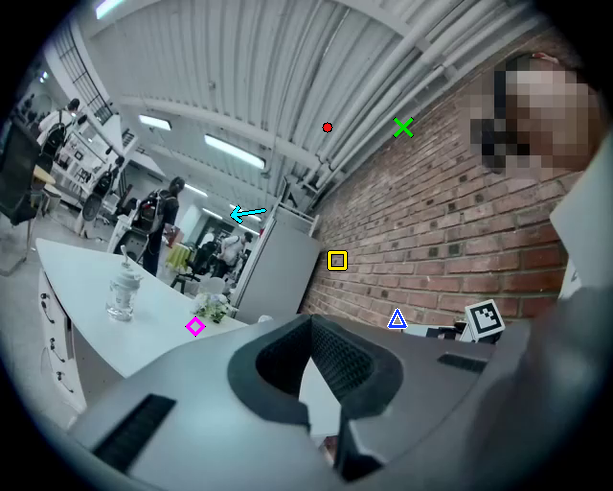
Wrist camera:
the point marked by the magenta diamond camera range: 44.2 centimetres
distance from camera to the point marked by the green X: 94.9 centimetres
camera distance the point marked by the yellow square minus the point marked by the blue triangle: 66.8 centimetres
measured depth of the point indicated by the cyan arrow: 428.3 centimetres
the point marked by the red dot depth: 159.5 centimetres
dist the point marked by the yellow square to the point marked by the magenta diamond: 99.2 centimetres
